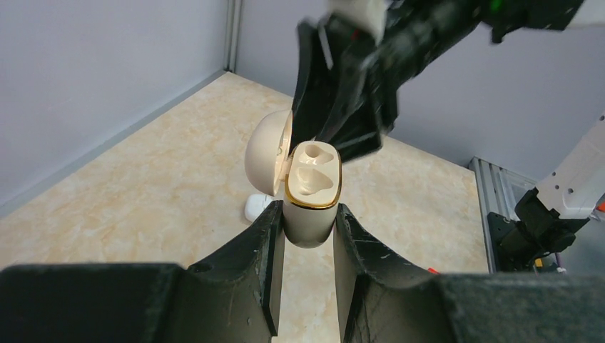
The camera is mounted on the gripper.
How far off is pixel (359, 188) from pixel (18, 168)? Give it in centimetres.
56.0
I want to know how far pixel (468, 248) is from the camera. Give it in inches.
22.9
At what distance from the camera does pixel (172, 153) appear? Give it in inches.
22.5
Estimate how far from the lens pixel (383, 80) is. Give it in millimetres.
230
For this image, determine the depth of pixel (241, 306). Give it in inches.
2.2
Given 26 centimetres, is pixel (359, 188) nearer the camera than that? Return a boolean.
false
